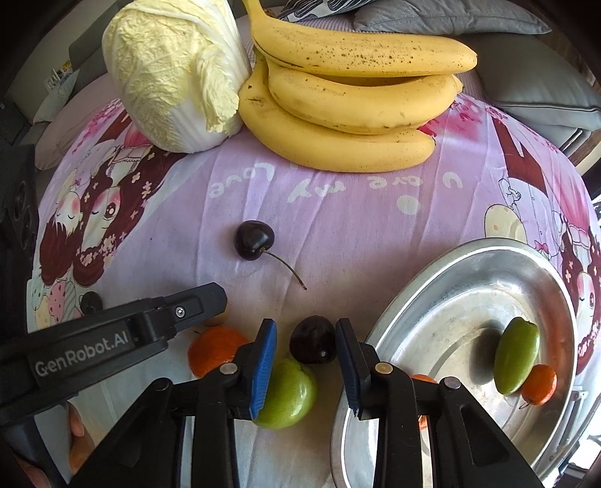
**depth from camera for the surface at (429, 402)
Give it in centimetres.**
It's 6.3 cm away.

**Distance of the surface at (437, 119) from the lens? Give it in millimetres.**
Its depth is about 184 mm.

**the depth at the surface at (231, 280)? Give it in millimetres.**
156 mm, roughly.

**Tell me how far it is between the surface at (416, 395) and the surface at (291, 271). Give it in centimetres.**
I get 10.9 cm.

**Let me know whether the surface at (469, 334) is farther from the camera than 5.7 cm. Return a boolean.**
True

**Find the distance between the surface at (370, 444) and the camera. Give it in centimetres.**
The depth is 11.5 cm.

